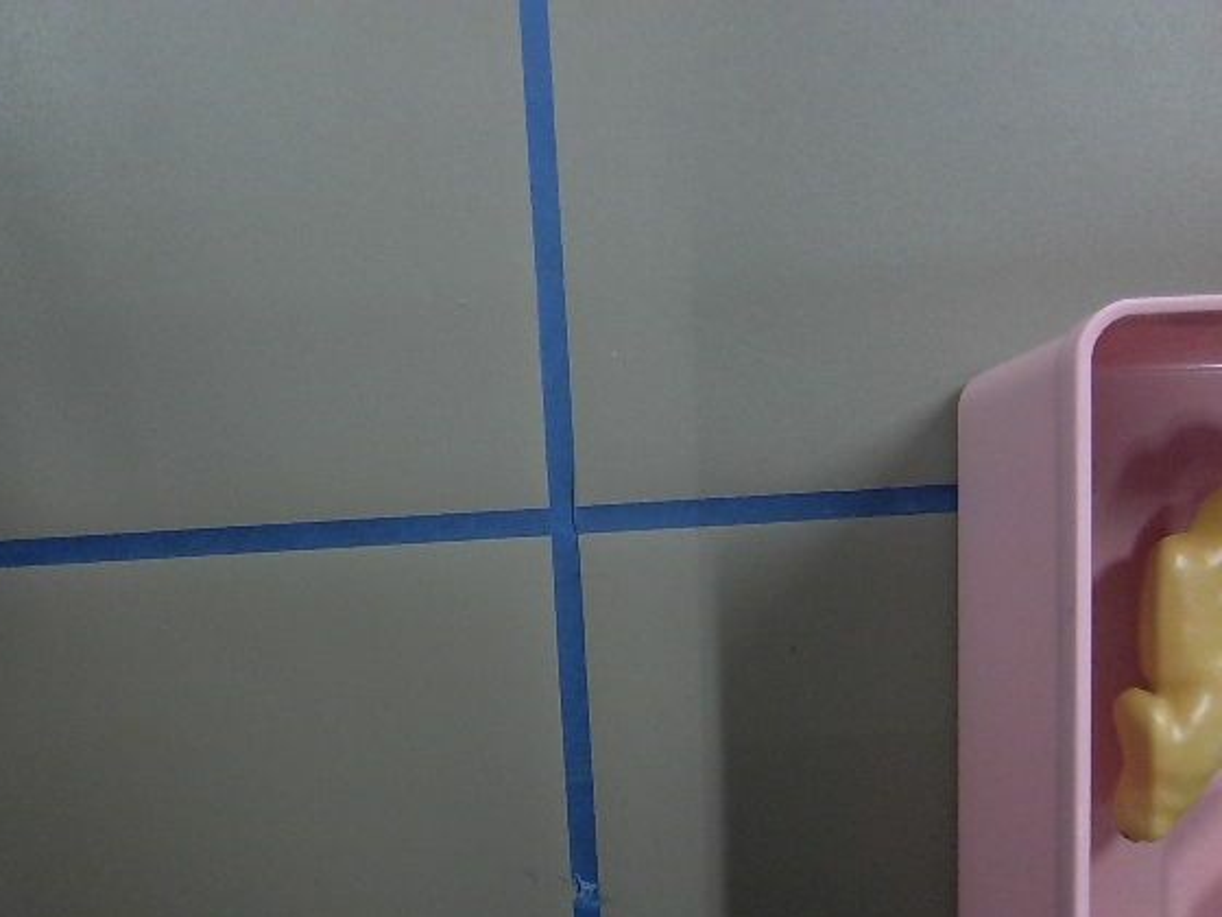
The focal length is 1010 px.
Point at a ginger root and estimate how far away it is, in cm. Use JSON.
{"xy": [1179, 732], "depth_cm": 33.9}
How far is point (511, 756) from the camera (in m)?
0.390
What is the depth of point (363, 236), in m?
0.380
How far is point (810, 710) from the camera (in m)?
0.383
